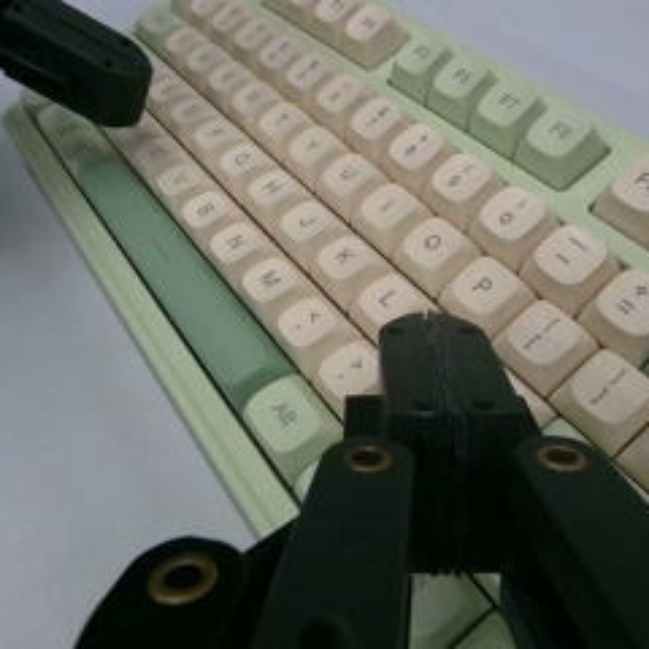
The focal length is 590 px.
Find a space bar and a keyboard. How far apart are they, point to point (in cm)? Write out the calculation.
Space bar: at (231, 344), depth ≈ 15.2 cm
Keyboard: at (352, 182), depth ≈ 17.0 cm
Gap across the image ≈ 5.5 cm
Depth gap = 17.0 - 15.2 = 1.8 cm
Total distance = √(gap across the image² + depth gap²) = √(5.5² + 1.8²) = 5.8 cm
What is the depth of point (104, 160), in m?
0.204
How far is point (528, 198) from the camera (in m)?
0.149
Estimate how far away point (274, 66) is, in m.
0.206
